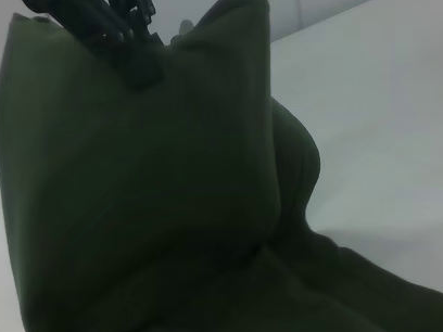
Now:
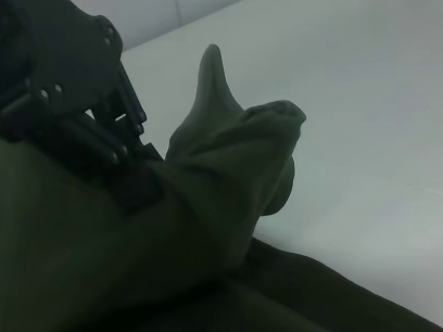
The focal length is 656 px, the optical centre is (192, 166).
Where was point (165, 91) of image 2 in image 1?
[285, 98]
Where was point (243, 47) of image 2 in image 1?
[370, 52]
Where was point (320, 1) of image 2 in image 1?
out of view
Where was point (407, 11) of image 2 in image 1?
out of view
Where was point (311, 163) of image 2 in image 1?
out of view
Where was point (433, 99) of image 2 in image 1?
out of view
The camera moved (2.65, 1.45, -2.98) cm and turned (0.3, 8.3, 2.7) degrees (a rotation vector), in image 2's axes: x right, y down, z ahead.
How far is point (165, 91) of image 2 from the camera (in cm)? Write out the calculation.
Match in image 1: (285, 98)
Lens distortion: small
Corrected for the turn = (285, 98) rotated by (-0.3, -8.3, -2.7) degrees = (186, 100)
Parallax in x = 186 − 165 = 21 px
Pixels from centre = 186 − 192 = -6 px
Depth = (focal length × move right − pixels from centre × move ahead) ÷ parallax = (656 × 2.65 − (-6) × (-2.98)) ÷ 21 = (1738.4 − 17.88) ÷ 21 = 1720.52 ÷ 21 = 81.9 cm
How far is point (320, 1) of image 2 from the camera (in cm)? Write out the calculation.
Match in image 1: out of view, so can't triangulate
Estimated depth ≈ 104.2 cm
